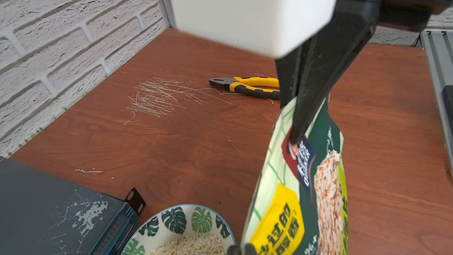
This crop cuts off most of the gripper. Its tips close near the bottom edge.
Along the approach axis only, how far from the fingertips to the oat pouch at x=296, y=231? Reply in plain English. About 2.5 cm.
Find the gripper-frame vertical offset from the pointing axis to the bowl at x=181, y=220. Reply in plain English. In the tool frame, the vertical correction needed to align with the bowl at x=181, y=220 is 13.9 cm down.
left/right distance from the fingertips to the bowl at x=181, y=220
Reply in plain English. Roughly 7.3 cm to the left for the bowl at x=181, y=220.
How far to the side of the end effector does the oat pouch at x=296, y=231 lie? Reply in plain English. 2.8 cm to the right.
